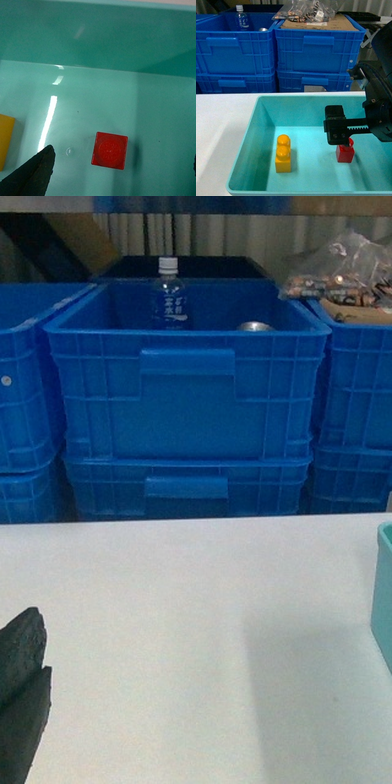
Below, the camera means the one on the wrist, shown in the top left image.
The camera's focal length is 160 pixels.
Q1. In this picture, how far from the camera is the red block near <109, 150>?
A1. 13.8 cm

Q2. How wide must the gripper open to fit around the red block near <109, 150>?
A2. 2.8 cm

